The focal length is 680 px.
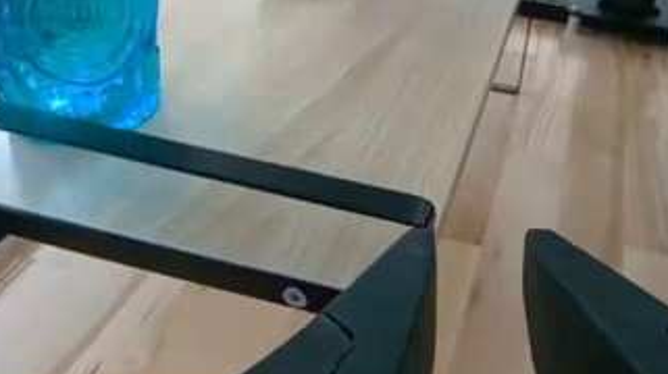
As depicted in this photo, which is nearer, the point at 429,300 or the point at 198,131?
the point at 429,300

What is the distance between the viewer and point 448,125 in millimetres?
264

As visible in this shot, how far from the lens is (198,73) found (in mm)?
294

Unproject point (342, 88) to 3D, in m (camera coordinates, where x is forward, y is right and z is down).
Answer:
(0.286, 0.004, -0.042)

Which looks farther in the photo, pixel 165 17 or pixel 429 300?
pixel 165 17

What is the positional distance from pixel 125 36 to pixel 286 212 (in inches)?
3.32

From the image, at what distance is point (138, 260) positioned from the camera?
0.705ft

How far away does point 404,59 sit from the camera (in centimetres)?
30.8

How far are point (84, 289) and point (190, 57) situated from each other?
16.1 centimetres

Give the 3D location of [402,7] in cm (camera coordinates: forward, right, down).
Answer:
(35.7, 3.7, -9.7)

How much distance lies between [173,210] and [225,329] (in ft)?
0.543

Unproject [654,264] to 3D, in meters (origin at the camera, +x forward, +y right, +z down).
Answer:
(0.404, 0.201, 0.050)

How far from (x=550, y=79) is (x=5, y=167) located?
1.560ft

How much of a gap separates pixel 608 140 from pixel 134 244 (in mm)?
416

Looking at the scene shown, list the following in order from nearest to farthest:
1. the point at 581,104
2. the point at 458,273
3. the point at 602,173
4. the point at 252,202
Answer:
the point at 252,202 → the point at 458,273 → the point at 602,173 → the point at 581,104

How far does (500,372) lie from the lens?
13.58 inches

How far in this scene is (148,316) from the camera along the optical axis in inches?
14.95

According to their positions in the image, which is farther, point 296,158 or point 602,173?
point 602,173

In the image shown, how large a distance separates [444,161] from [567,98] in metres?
0.369

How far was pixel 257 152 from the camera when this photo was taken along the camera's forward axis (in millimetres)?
247

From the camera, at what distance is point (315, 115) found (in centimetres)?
26.9

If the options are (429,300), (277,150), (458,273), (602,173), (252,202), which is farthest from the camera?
(602,173)

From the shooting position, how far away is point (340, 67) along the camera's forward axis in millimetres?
301
